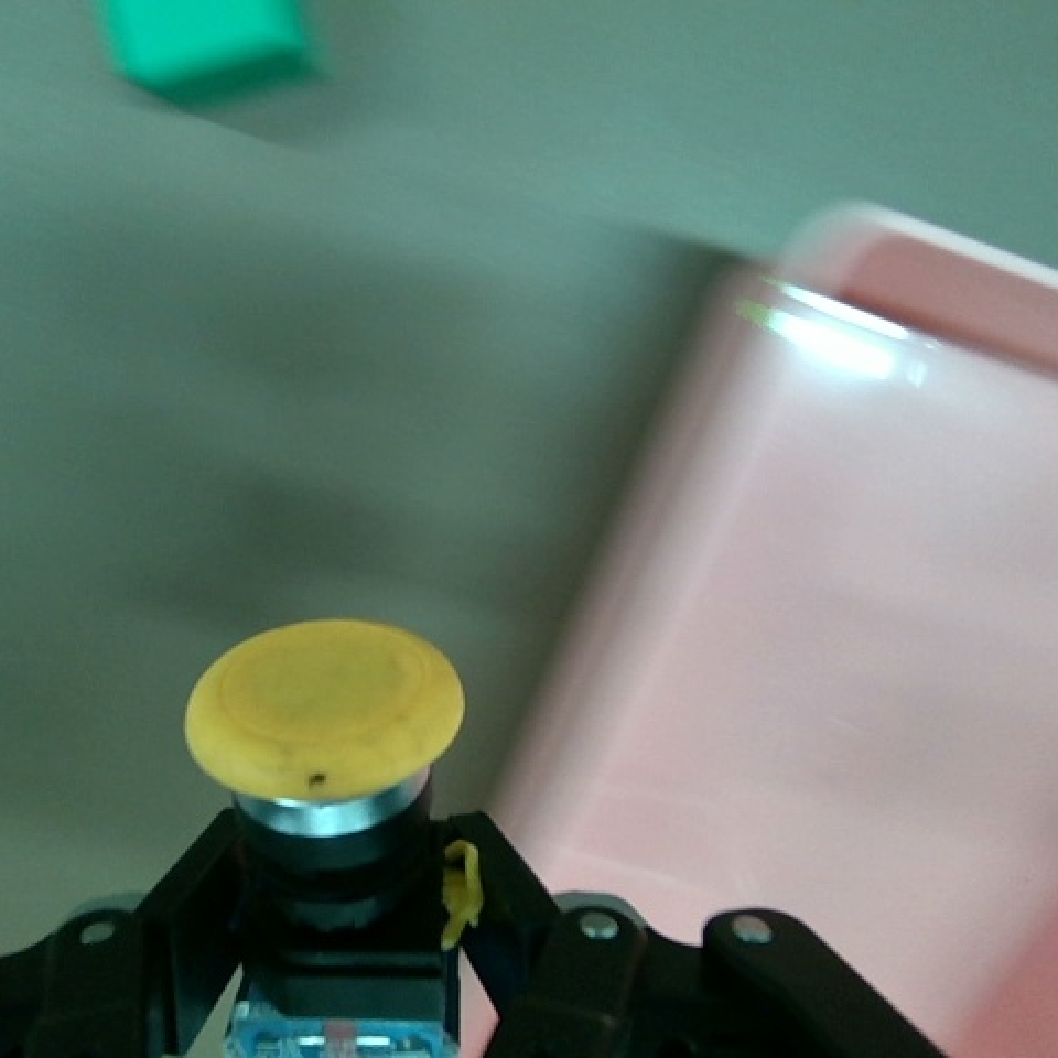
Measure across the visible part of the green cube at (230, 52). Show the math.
Real size ≈ 5.6 cm
Edge pixels: (115, 52), (309, 52)
Apparent size = 309 − 115 = 194 px
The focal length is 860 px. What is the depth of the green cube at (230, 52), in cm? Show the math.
Depth = focal length × real size / apparent size = 860 × 5.6 / 194 = 24.8 cm
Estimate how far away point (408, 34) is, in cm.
27.8
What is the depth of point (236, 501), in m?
0.332
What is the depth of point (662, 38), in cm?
27.1
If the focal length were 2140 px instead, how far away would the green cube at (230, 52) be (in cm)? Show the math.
Depth = focal length × real size / apparent size = 2140 × 5.6 / 194 = 61.8 cm
